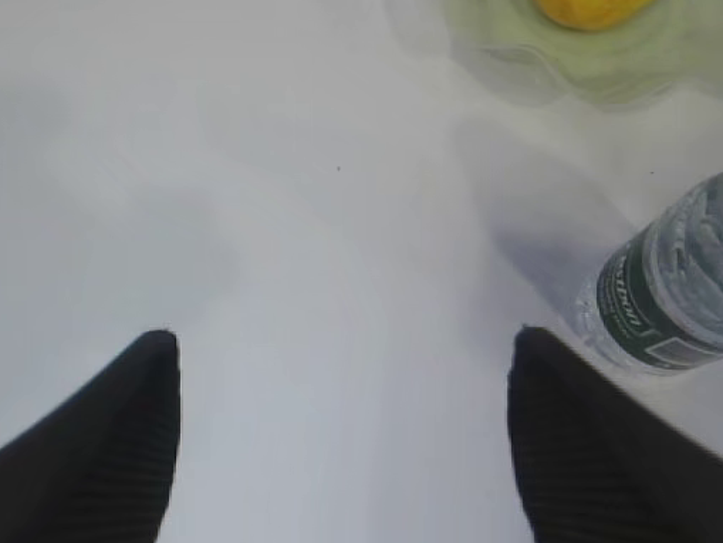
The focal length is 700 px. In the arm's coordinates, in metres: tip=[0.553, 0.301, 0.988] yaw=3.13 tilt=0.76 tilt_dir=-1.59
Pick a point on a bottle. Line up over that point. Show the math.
Bottle: at (689, 296)
Spot straight below the gripper: (334, 448)
Error right in the image ≈ 0.122 m
Error up in the image ≈ 0.045 m
Image right, in the arm's axes = (cos(yaw), sin(yaw)) = (cos(3.13), sin(3.13)) = (-1.000, 0.012)
Image up, in the arm's axes = (-sin(yaw), cos(yaw)) = (-0.012, -1.000)
Move = error right * image right + error up * image up = 0.122 * (-1.000, 0.012) + 0.045 * (-0.012, -1.000) = (-0.123, -0.044) m
New position = tip + move = (0.553, 0.301) + (-0.123, -0.044) = (0.430, 0.257) m
Distance to move = sqrt((-0.123)^2 + (-0.044)^2) = 0.131 m
Lined up to begin with (within 0.02 m)? 0.131 >= 0.02, so no
